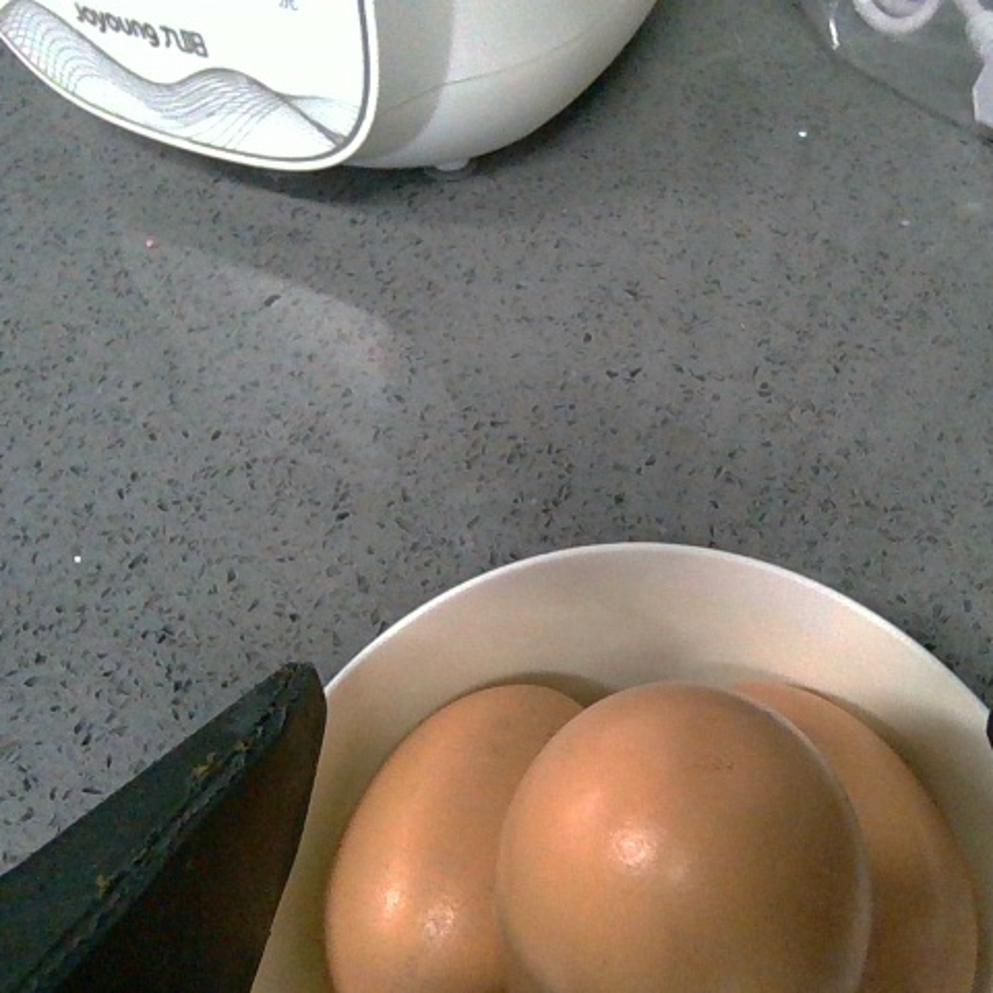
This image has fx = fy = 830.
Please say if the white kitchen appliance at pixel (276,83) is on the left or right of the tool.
left
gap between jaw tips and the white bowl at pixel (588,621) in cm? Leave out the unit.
3.9
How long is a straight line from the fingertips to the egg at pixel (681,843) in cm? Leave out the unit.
2.6
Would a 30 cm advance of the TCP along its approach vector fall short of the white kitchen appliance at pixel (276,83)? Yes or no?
No
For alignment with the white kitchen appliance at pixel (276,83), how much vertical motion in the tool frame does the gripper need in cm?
5.8 up
